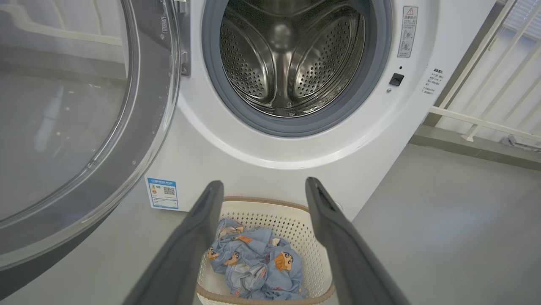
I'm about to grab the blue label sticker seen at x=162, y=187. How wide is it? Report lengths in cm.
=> 7.0
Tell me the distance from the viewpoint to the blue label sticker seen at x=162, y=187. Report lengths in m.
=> 0.498
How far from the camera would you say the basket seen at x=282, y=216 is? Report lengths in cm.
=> 51.8
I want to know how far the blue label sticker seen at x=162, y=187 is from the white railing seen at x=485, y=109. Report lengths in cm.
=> 188.6
